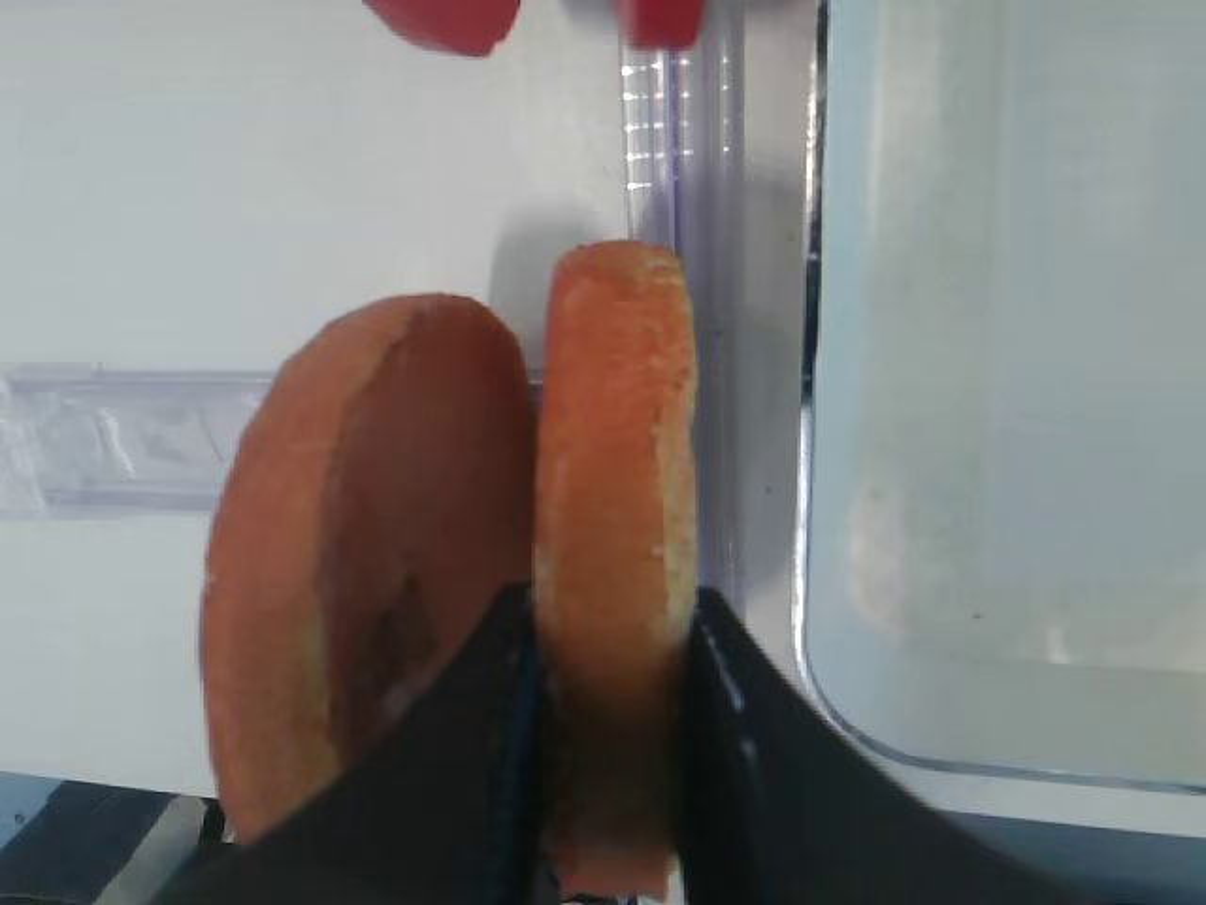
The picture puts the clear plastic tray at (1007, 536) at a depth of 186 millimeters.
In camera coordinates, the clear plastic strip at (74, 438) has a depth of 225 millimeters.
